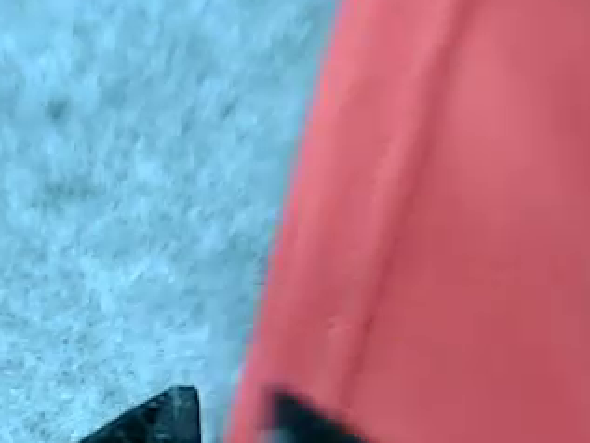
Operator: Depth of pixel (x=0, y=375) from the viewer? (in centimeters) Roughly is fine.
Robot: Looks like 15 centimeters.
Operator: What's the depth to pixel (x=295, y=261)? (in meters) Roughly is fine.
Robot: Close to 0.15 meters.
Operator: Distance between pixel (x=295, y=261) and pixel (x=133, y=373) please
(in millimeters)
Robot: Just about 37 millimeters.
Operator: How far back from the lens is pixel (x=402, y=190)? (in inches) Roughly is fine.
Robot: Roughly 6 inches.
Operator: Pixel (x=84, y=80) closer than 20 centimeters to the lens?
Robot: Yes.
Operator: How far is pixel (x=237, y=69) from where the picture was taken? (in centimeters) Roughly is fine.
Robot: That's 15 centimeters.
